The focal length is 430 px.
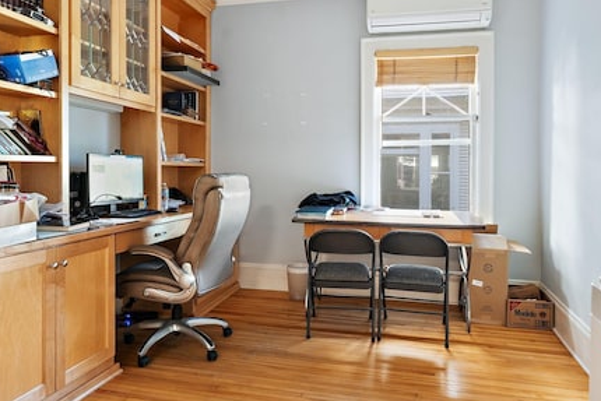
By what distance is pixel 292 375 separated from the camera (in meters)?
2.41

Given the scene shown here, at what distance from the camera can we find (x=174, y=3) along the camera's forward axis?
139 inches

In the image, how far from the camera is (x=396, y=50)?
3618 millimetres

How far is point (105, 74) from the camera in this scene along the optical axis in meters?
2.64

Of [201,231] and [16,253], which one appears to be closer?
[16,253]

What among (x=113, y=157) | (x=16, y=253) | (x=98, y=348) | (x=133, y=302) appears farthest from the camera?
(x=133, y=302)

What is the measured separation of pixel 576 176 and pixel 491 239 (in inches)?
32.0

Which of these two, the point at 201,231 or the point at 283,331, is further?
the point at 283,331

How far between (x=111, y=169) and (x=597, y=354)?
262 cm

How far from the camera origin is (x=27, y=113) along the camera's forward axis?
7.65ft

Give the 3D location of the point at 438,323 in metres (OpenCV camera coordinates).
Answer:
(1.01, 0.90, 3.20)

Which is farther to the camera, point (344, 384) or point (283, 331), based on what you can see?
point (283, 331)

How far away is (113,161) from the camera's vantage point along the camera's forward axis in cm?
277

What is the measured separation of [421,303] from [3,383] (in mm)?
2891

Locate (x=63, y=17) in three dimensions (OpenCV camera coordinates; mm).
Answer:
(-1261, -975, 2258)

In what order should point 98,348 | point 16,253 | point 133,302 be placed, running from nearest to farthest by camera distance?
point 16,253 < point 98,348 < point 133,302

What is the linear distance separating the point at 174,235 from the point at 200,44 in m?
1.91

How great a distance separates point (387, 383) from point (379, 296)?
695mm

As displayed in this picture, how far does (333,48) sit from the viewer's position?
373 centimetres

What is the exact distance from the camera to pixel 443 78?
3656mm

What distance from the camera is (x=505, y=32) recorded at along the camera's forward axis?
342 cm

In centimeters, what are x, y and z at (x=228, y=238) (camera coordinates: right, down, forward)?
(-44, 23, 266)

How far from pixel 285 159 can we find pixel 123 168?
57.7 inches
